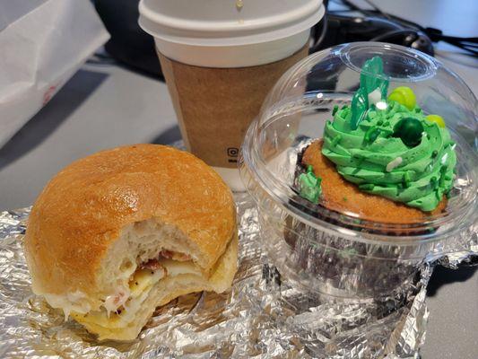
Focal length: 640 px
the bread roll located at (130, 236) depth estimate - 298 millimeters
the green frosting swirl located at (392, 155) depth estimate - 289 millimeters
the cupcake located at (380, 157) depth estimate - 289 millimeters
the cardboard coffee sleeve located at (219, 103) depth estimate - 348 millimeters
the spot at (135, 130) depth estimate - 447 millimeters
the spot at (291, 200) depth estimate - 295 millimeters
